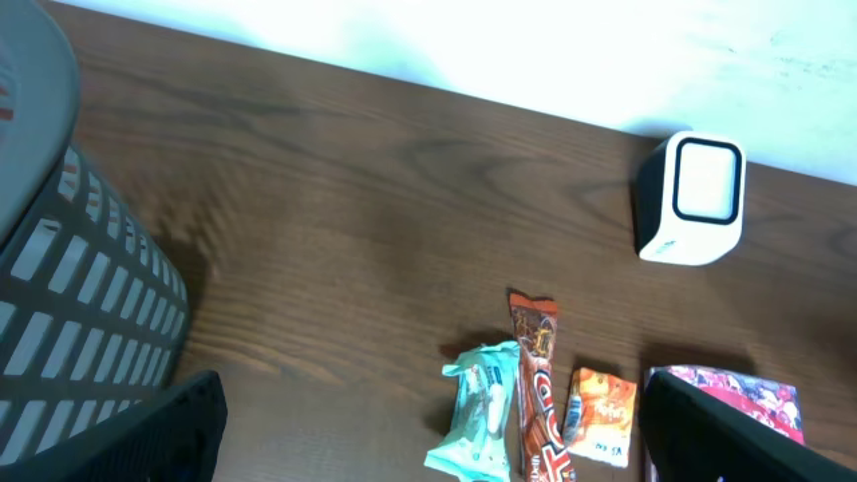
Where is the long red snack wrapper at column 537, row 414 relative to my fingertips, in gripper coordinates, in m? 0.094 meters right; 0.233 meters down; 0.206 meters forward.
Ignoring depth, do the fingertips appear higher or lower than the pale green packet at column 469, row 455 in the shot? Higher.
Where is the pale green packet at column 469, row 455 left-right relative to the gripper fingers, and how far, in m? 0.031 meters right.
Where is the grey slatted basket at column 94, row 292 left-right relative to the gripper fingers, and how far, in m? 0.177 meters left.
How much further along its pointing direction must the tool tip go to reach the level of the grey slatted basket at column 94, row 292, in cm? About 12.1 centimeters.
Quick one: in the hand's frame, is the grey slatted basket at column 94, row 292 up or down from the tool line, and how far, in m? 0.052 meters down.
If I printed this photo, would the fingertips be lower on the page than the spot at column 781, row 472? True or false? False.
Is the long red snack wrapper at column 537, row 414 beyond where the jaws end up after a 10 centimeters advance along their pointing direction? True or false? True.
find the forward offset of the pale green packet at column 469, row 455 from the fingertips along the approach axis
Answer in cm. About 16.7 centimeters.
